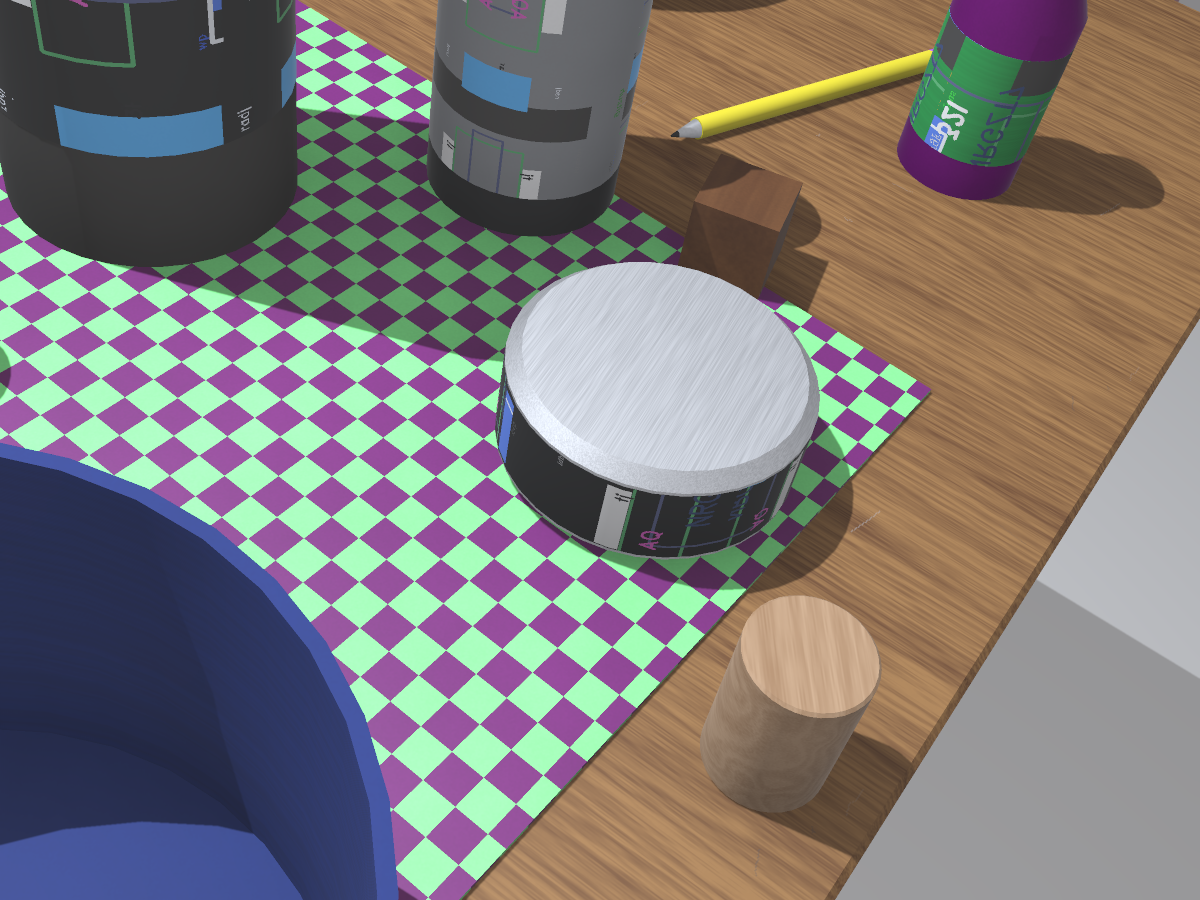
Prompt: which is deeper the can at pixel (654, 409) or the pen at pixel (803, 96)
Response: The pen.

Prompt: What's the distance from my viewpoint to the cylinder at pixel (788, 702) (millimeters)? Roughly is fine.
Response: Around 289mm.

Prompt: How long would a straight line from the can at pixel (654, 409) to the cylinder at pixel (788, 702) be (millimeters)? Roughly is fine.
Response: Around 92mm.

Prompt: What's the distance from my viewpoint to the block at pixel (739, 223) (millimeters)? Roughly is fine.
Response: Around 421mm.

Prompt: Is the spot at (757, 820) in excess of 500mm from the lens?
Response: No.

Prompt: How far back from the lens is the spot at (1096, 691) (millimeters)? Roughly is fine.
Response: Around 1403mm.

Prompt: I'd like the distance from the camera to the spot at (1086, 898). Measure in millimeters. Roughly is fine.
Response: Around 1248mm.

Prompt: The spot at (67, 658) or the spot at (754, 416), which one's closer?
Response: The spot at (67, 658).

